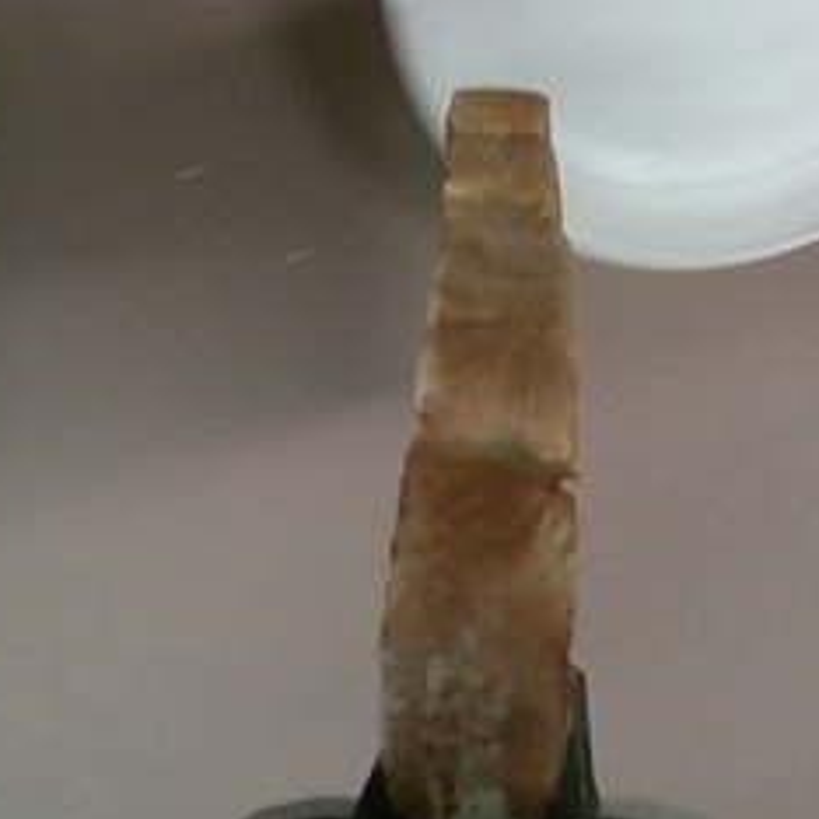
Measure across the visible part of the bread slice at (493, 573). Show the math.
True size ≈ 1.7 cm
Endpoints: (389, 570), (574, 577)
Size in pixels = √((574 − 389)² + (577 − 570)²) = 185 px
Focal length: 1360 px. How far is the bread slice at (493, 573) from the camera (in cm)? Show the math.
Distance from the camera = focal length × true size ÷ size in pixels = 1360 × 1.7 ÷ 185 = 12.5 cm
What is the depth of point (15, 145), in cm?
32.1
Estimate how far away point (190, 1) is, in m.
0.319
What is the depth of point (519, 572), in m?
0.124
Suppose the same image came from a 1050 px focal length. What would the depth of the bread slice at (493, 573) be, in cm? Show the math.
Distance from the camera = focal length × true size ÷ size in pixels = 1050 × 1.7 ÷ 185 = 9.6 cm
